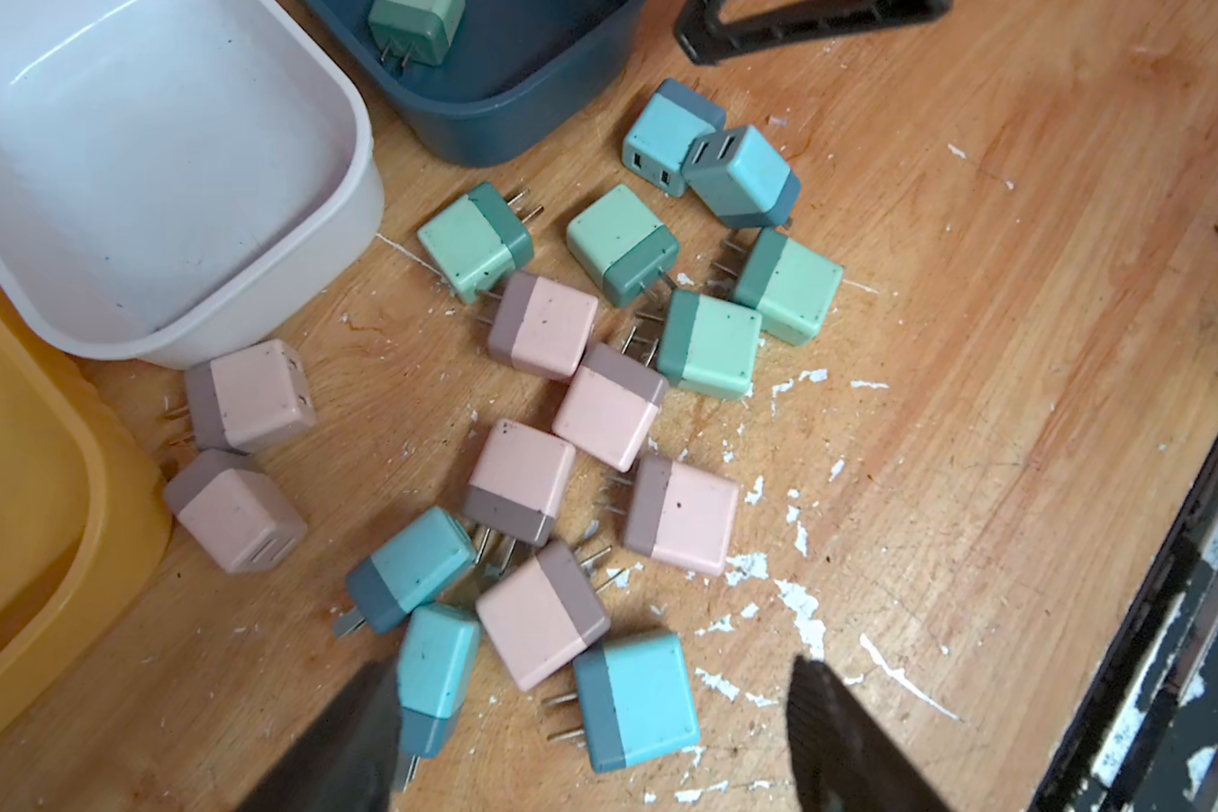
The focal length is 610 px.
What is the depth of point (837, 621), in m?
0.277
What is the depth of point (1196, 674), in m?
0.277
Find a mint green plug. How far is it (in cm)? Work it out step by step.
Location: (789, 282)
Endpoints: (743, 268), (829, 310)
Size in pixels = √((829 - 743)² + (310 - 268)²) = 96 px
Real size ≈ 4.6 cm
Distance from the camera = focal length · real size / size in pixels = 610 · 4.6 / 96 = 29.2 cm
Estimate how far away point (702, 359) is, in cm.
28.5
